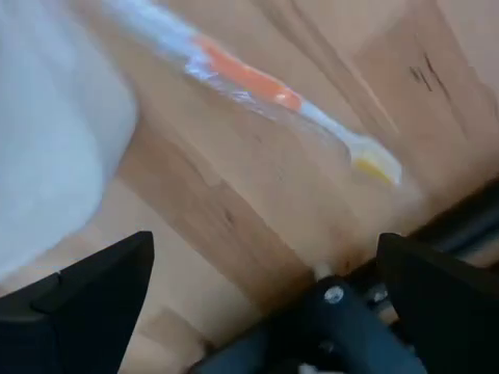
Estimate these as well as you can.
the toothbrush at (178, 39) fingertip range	0.111 m.
